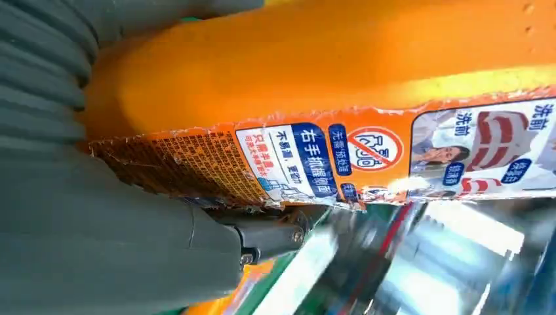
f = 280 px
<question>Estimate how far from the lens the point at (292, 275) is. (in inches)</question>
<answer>33.2 inches</answer>
